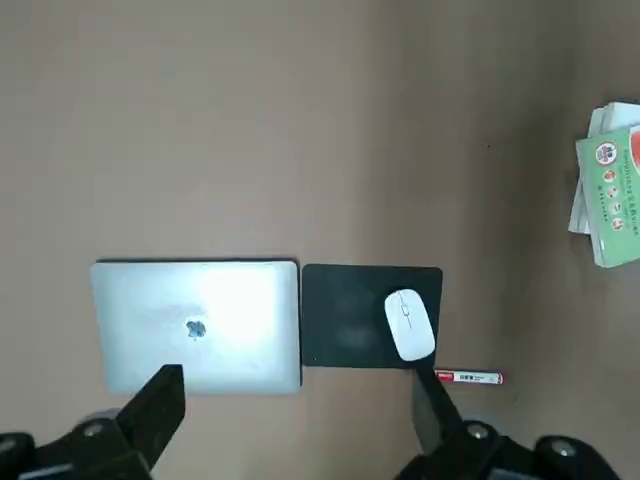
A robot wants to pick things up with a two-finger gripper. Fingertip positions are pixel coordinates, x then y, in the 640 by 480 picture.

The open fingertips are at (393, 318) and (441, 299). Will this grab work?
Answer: No

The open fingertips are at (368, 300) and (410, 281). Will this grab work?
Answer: No

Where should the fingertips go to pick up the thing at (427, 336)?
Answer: [[383, 330], [432, 315]]

